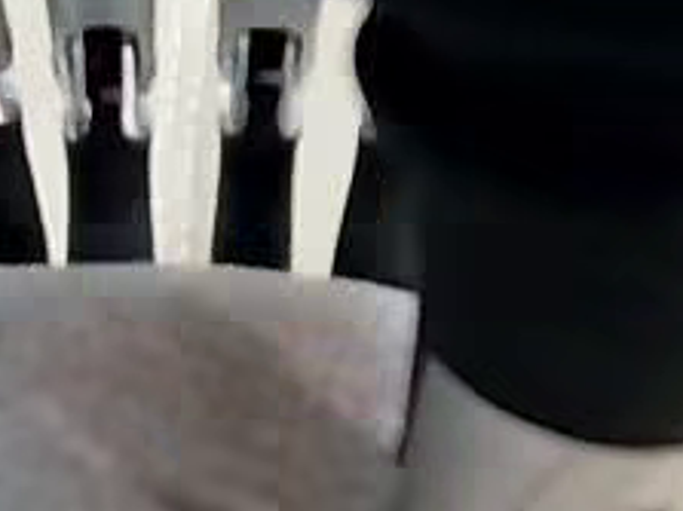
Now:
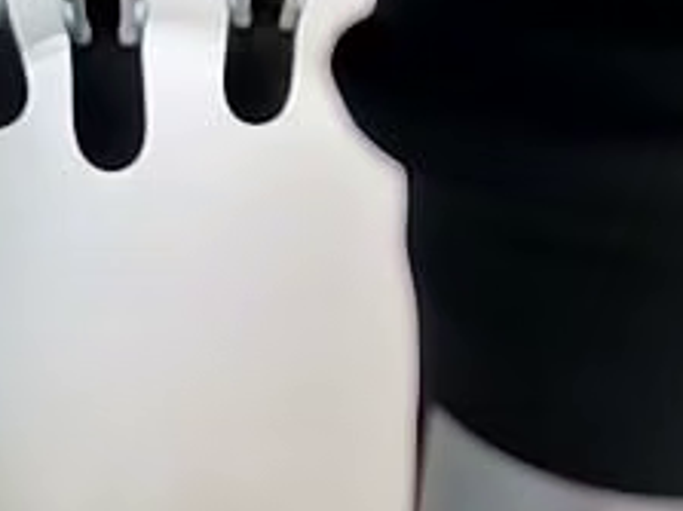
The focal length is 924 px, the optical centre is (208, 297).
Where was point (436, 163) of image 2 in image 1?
on the gripper
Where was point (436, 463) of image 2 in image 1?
on the gripper
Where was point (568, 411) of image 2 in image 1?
on the gripper
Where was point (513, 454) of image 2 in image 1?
on the gripper
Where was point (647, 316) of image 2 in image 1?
on the gripper
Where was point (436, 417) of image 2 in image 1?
on the gripper
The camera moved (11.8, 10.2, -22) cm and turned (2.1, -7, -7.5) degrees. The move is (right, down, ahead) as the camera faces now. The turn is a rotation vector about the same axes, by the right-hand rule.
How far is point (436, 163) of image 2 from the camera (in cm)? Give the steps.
Match in image 1: it moves with the camera, so can't triangulate
Estimated depth ≈ 6.0 cm
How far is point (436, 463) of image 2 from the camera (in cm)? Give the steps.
Match in image 1: it moves with the camera, so can't triangulate
Estimated depth ≈ 7.3 cm
